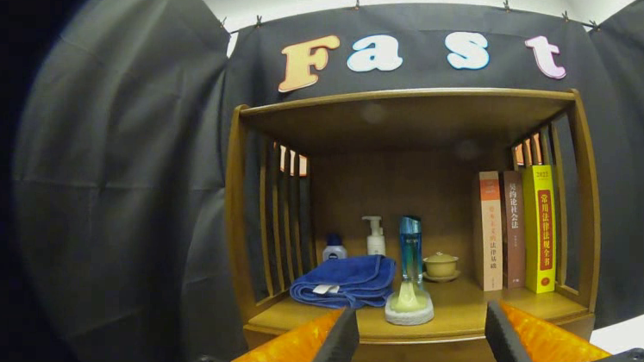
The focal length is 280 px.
- Camera distance of the drawer at pixel x=415, y=360?
- 305 mm
- Tell me if the wooden cabinet at pixel x=450, y=187 is farther away than the point at x=266, y=124. (Y/N)
- Y
- Would you say the point at x=273, y=356 is behind the blue towel at pixel x=344, y=280, depth-wise, from the camera's view? (Y/N)
- N
